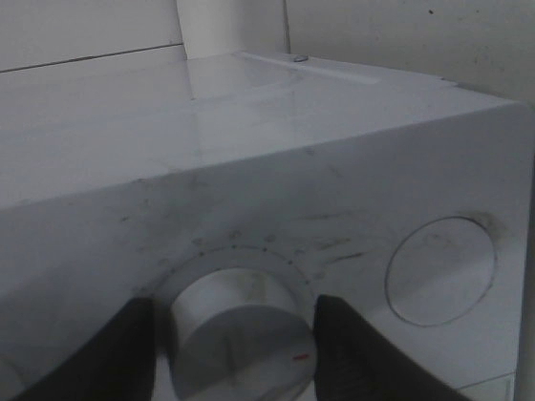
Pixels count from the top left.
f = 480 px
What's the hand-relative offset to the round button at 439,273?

right by 61 millimeters; up by 5 millimeters; forward by 21 millimeters

